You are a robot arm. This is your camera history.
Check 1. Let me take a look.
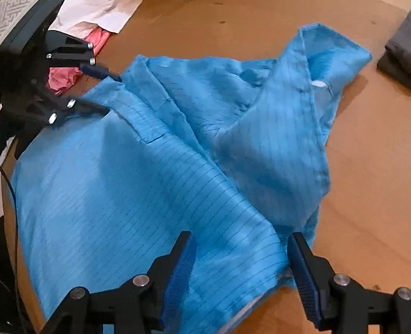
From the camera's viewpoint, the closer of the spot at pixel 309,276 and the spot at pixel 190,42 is the spot at pixel 309,276.
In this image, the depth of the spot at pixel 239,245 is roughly 11 cm.
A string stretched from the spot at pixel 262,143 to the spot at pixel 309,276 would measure 8 cm.
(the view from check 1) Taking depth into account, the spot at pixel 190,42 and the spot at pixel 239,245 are 27 cm apart.
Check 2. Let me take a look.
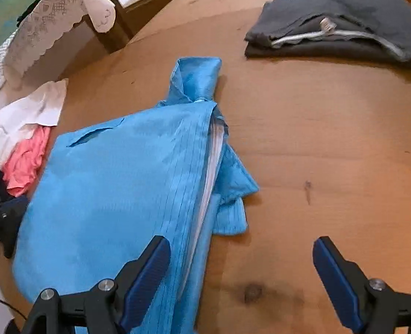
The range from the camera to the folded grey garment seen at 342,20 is 23 cm.
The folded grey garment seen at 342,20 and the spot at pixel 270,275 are 34 cm apart.
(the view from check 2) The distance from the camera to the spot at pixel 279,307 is 14 cm.
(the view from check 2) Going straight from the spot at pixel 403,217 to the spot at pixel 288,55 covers 24 cm.
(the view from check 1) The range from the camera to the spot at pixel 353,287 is 6 cm.
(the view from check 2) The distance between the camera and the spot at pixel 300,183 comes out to 18 cm.
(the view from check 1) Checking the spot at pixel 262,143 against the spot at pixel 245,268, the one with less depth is the spot at pixel 245,268.
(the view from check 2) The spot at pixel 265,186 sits 19 cm from the camera.
